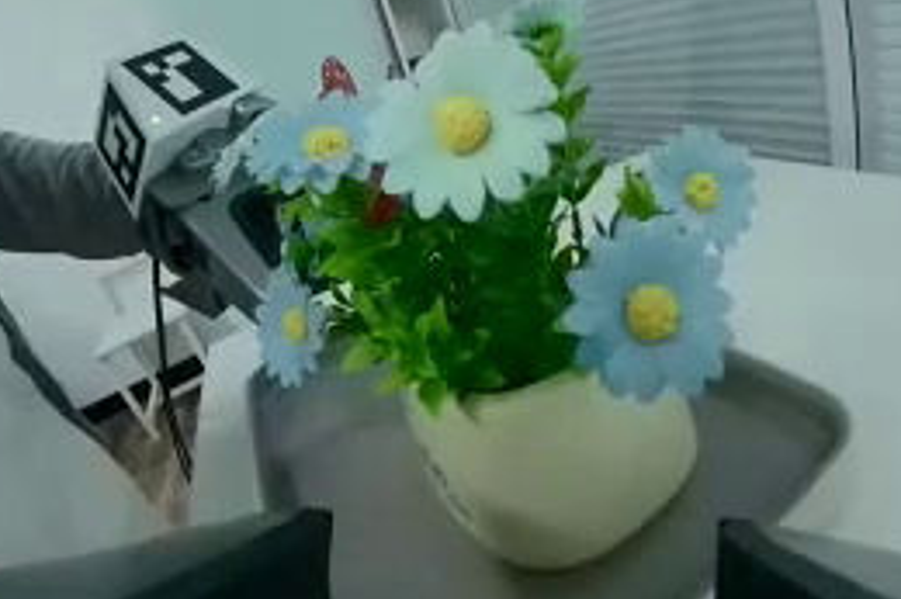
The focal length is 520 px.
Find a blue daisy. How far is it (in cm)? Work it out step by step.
Location: (289, 316)
Opposite edges: (291, 271), (291, 386)
Apparent span = 386 − 271 = 115 px
Real span ≈ 3.4 cm
Distance = focal length × real span ÷ apparent span = 520 × 3.4 ÷ 115 = 15.4 cm
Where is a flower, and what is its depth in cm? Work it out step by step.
Location: (649, 306)
Opposite edges: (646, 223), (646, 399)
Apparent span = 399 − 223 = 176 px
Real span ≈ 3.6 cm
Distance = focal length × real span ÷ apparent span = 520 × 3.6 ÷ 176 = 10.6 cm
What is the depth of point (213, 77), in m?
0.27
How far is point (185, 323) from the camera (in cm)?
197.4
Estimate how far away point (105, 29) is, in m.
1.69
